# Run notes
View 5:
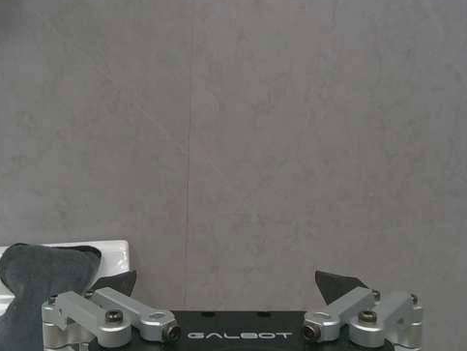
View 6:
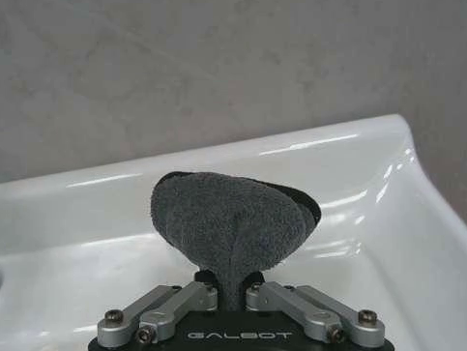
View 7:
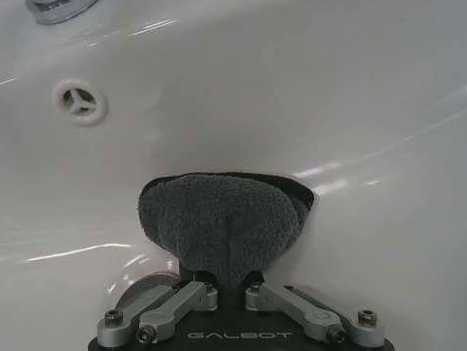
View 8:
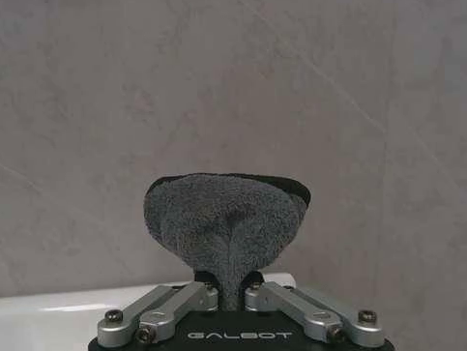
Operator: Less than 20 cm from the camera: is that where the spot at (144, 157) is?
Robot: no
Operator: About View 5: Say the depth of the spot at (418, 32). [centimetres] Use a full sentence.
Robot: Looking through the camera, the spot at (418, 32) is about 53.1 cm away.
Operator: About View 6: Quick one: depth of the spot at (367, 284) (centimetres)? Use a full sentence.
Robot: The spot at (367, 284) appears at a camera distance of 29.0 cm.
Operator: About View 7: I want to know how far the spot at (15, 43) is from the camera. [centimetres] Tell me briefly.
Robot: The spot at (15, 43) sits 19.7 cm from the camera.
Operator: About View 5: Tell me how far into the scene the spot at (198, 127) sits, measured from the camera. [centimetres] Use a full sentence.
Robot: The distance from the camera to the spot at (198, 127) is 48.0 cm.
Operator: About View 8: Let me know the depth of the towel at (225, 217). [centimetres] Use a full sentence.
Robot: The estimated depth of the towel at (225, 217) from the camera is 17.5 cm.
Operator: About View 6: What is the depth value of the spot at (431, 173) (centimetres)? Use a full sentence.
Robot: The image puts the spot at (431, 173) at a depth of 39.7 cm.
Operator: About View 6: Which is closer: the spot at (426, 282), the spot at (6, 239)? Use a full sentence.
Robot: Of the spot at (426, 282) and the spot at (6, 239), the one in front from the camera's view is the spot at (426, 282).
